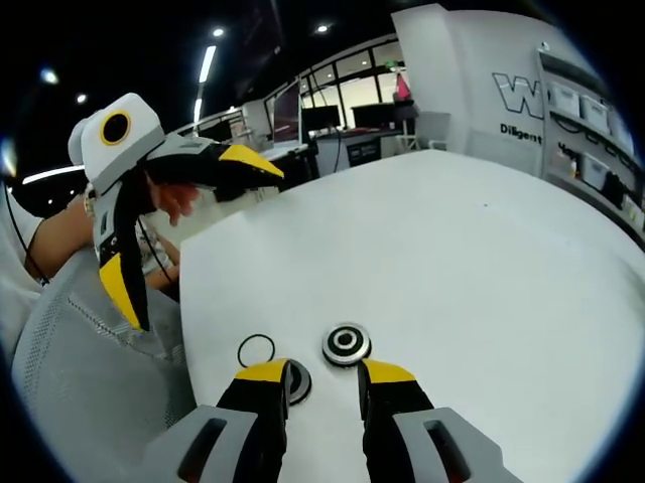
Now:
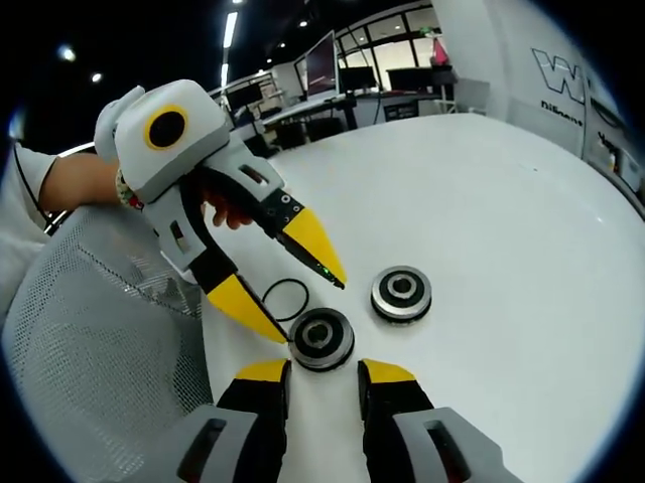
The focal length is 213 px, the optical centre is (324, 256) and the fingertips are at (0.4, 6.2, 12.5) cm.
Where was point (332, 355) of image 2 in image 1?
[295, 393]
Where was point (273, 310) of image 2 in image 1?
[245, 361]
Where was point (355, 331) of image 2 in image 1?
[312, 374]
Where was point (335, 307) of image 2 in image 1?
[295, 357]
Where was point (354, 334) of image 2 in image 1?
[311, 378]
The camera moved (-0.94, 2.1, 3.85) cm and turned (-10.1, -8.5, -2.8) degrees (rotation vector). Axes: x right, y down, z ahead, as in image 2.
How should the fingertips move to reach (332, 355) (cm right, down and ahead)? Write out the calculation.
Same point in image 1: (295, 393)
Lens distortion: too large to triangulate
Depth by eye ≈ 11.7 cm
Right of the camera ≈ 0.5 cm
Down from the camera ≈ 5.9 cm
From the fingertips = (right, down, depth) − fingertips = (0.5, 5.9, 11.7) − (0.4, 6.2, 12.5) = (0.1, -0.3, -0.8) cm
Between the fingers? yes
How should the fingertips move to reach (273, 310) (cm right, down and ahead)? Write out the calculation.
Same point in image 1: (245, 361)
Lens distortion: too large to triangulate
Depth by eye ≈ 17.1 cm
Right of the camera ≈ -4.3 cm
Down from the camera ≈ 4.5 cm
From the fingertips = (right, down, depth) − fingertips = (-4.3, 4.5, 17.1) − (0.4, 6.2, 12.5) = (-4.7, -1.7, 4.6) cm
Between the fingers? no
